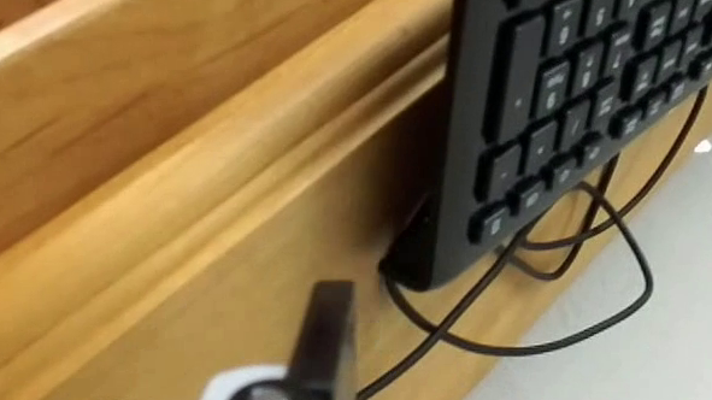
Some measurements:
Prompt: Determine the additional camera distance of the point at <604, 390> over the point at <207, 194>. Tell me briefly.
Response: Roughly 25.8 centimetres farther from the camera.

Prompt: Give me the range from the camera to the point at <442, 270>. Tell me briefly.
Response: Roughly 25.3 centimetres from the viewpoint.

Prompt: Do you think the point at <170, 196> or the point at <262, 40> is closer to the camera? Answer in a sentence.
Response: The point at <170, 196> is in front.

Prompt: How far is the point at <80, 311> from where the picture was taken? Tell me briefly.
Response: Estimated at 19.6 centimetres.

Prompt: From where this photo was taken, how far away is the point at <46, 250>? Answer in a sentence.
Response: The depth is 20.0 centimetres.

